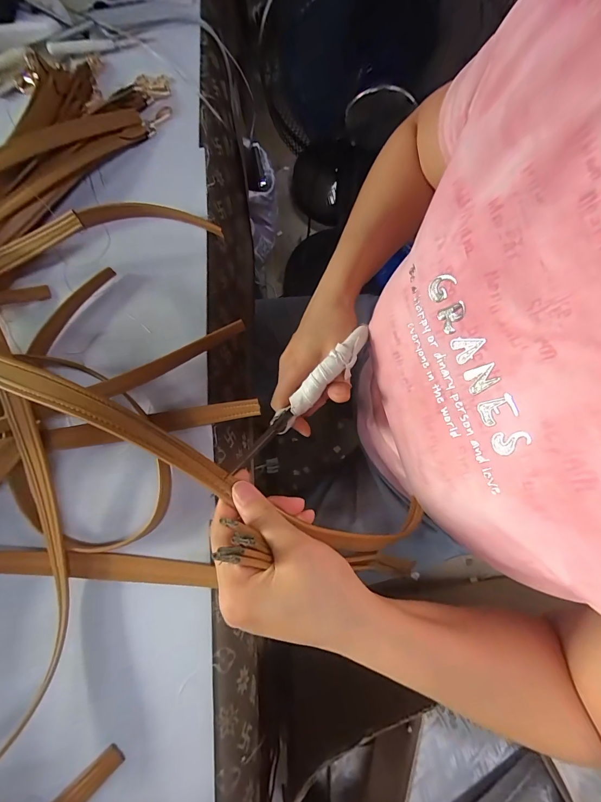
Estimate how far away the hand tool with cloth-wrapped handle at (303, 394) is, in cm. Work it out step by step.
Edges: (367, 327), (232, 475)
Actual span ≈ 15.6 cm
Span in pixels = √((367 − 232)² + (475 − 327)²) = 200 px
Focal length ≈ 350 px
Depth = focal length × actual span ÷ span in pixels = 350 × 15.6 ÷ 200 = 27.3 cm
